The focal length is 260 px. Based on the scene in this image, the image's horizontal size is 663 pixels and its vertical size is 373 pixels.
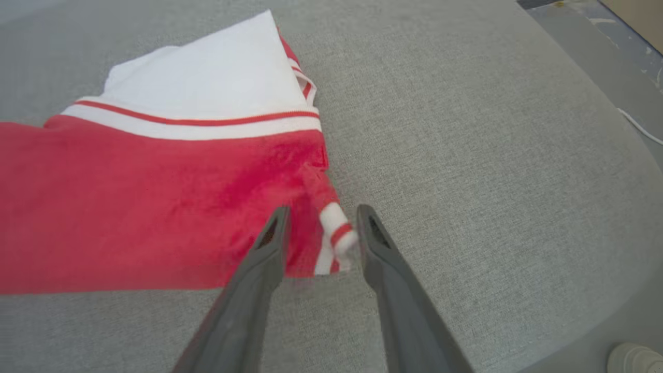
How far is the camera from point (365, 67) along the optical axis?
18.6 cm

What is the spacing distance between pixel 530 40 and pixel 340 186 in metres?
0.21

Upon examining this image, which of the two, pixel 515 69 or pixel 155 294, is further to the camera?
pixel 515 69

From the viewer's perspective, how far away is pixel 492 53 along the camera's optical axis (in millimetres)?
192

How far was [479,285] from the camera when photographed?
142 millimetres

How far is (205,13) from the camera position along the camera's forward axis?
0.701 feet

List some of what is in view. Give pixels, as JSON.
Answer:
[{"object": "floor", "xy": [595, 41]}]

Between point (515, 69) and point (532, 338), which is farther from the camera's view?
point (515, 69)

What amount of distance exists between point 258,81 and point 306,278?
12.3 centimetres

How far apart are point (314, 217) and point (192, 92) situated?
11.1 centimetres

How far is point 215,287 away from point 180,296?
1.02 inches

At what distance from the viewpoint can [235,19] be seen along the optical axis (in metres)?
0.21

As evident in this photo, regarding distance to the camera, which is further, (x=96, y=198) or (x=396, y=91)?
(x=396, y=91)

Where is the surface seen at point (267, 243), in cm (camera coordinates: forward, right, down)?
(9.2, -2.3, 1.4)

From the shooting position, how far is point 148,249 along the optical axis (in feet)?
0.42

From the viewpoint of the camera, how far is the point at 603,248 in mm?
147

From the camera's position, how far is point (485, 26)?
0.670 ft

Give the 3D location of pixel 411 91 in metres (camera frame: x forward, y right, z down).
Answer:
(0.179, 0.057, -0.082)
